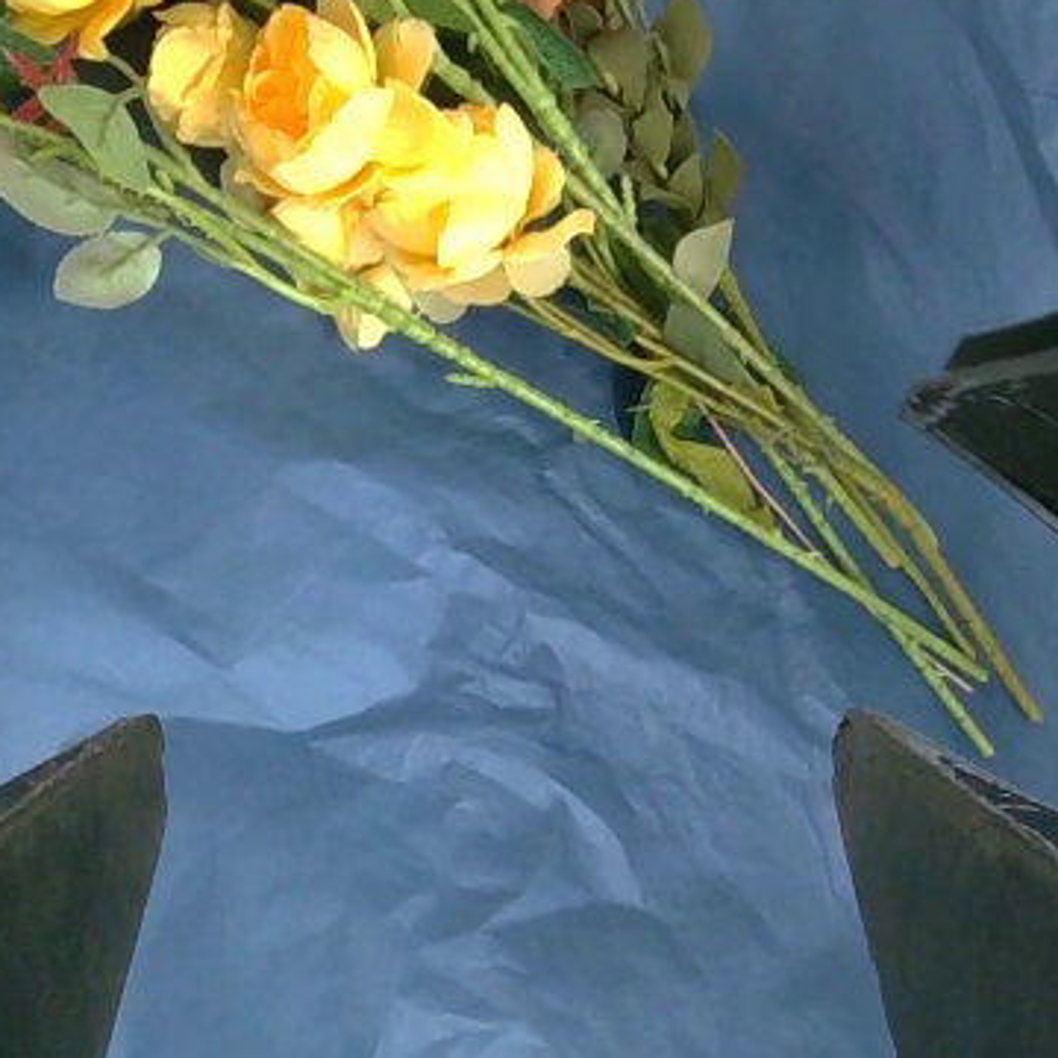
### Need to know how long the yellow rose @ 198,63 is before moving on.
3 centimetres.

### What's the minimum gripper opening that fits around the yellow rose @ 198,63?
2 centimetres.

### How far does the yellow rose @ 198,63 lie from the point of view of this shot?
29 centimetres.

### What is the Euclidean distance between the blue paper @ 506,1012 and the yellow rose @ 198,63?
27 centimetres.

